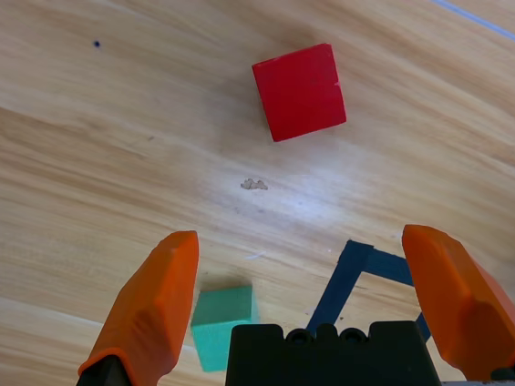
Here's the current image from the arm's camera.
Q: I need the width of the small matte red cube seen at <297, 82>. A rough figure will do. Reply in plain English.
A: The small matte red cube seen at <297, 82> measures 0.04 meters across.
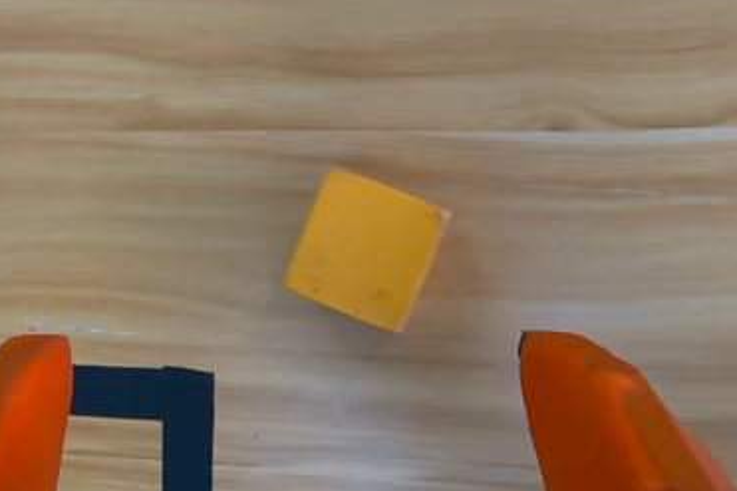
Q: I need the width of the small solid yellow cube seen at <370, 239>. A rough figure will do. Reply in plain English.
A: The small solid yellow cube seen at <370, 239> measures 0.04 meters across.
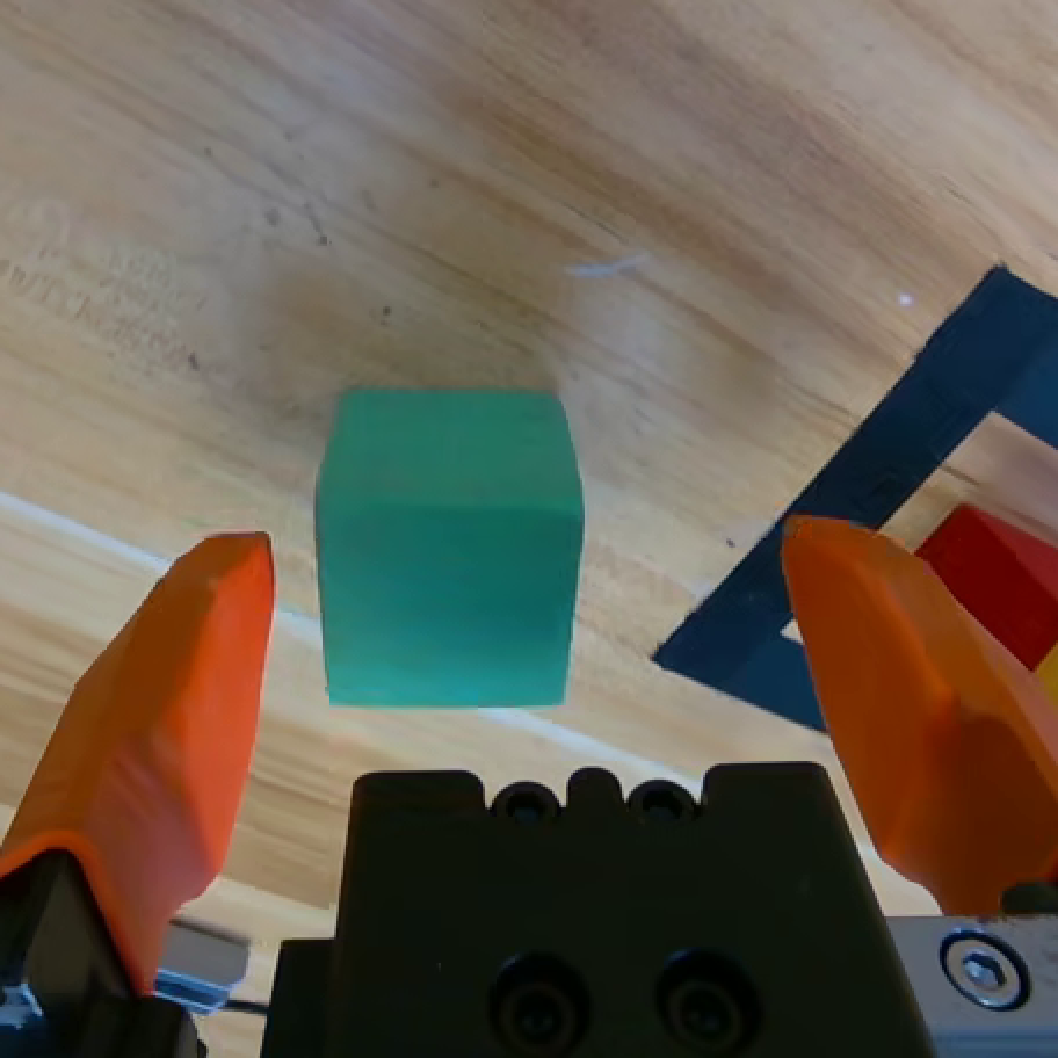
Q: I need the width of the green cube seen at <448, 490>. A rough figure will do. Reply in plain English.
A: The green cube seen at <448, 490> measures 0.04 meters across.
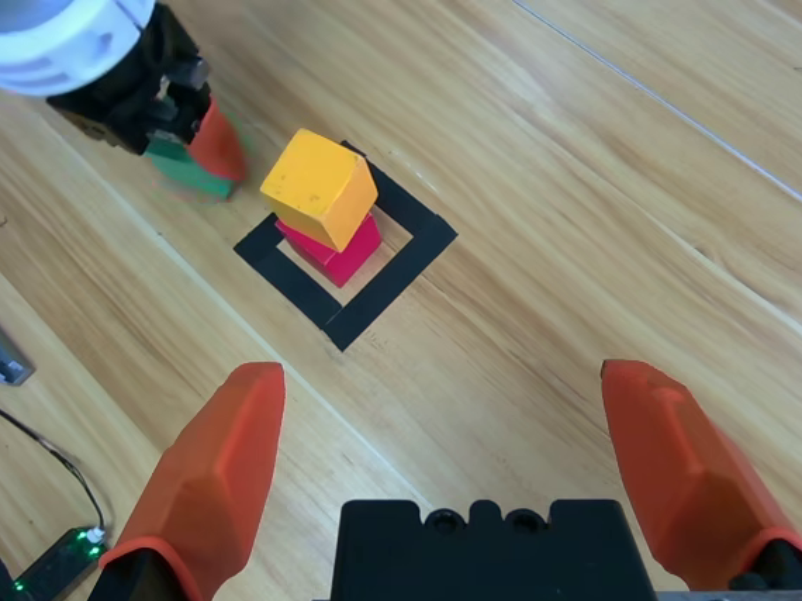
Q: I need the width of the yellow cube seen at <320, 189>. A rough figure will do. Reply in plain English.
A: The yellow cube seen at <320, 189> measures 0.05 meters across.
